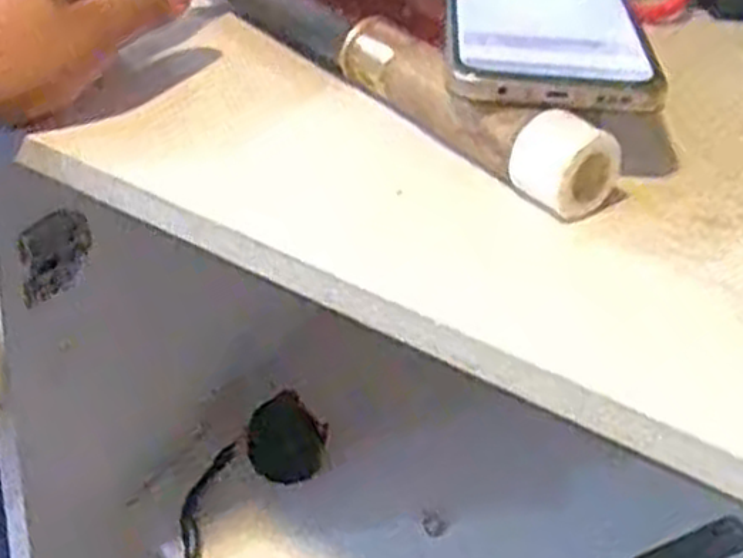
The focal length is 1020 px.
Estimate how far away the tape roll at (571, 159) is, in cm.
37.4
